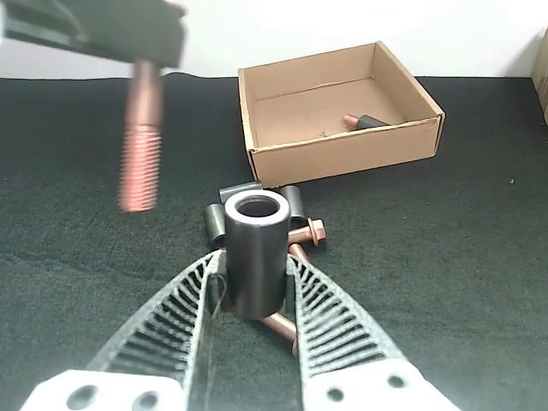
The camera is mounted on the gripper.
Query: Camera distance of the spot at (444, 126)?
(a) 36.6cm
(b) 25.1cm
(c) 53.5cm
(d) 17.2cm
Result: a
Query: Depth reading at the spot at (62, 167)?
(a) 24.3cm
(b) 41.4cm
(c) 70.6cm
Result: b
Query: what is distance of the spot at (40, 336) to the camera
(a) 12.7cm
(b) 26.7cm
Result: b
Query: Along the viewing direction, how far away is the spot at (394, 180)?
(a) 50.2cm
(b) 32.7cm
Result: b
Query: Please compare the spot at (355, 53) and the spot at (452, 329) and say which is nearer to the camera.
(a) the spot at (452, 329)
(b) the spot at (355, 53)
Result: a
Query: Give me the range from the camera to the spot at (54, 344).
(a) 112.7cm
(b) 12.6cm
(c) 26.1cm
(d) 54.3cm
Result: c
